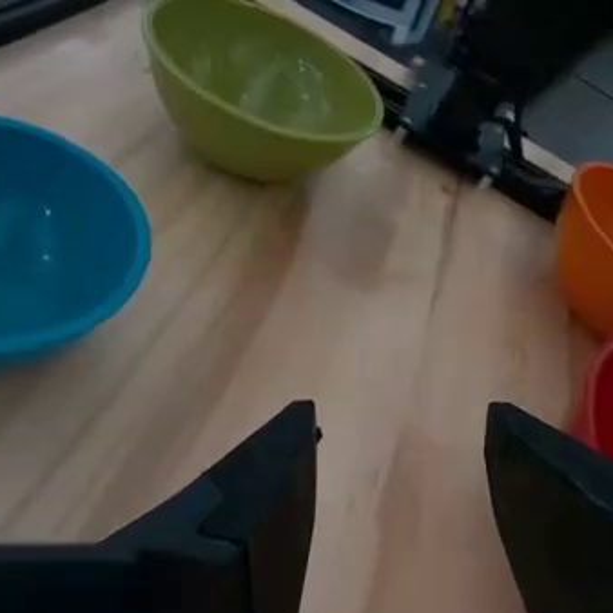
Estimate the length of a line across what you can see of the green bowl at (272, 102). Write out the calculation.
Real size ≈ 16.0 cm
Opposite edges: (145, 39), (356, 144)
Size in pixels = sqrt((356 - 145)^2 + (144 - 39)^2) = 236 px
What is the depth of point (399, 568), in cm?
32.1
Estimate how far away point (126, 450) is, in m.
0.298
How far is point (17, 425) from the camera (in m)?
0.283
